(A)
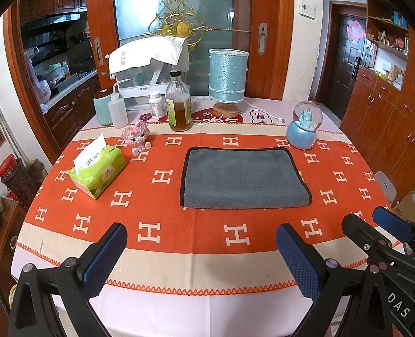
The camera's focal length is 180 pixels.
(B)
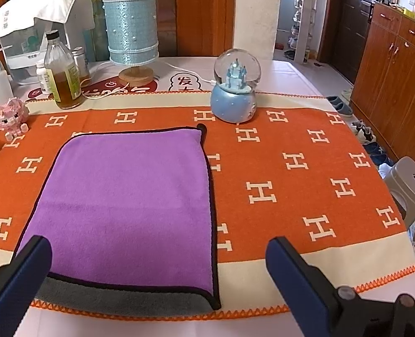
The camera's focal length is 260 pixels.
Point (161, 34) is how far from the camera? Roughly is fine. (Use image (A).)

Seen from the camera, point (161, 34) lies at a depth of 24 inches.

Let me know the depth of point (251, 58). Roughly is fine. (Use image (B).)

Seen from the camera, point (251, 58) lies at a depth of 19 inches.

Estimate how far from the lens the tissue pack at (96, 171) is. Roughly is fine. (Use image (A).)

From the lens, the tissue pack at (96, 171) is about 14 inches away.

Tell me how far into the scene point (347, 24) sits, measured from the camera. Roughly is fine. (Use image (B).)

Along the camera's viewing axis, point (347, 24) is 95 inches out.

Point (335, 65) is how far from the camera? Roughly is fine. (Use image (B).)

From where the picture was taken, point (335, 65) is about 112 inches away.

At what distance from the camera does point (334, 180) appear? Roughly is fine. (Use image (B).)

Point (334, 180) appears at a camera distance of 18 inches.

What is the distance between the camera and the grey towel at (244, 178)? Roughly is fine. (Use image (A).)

In camera coordinates, the grey towel at (244, 178) has a depth of 16 inches.

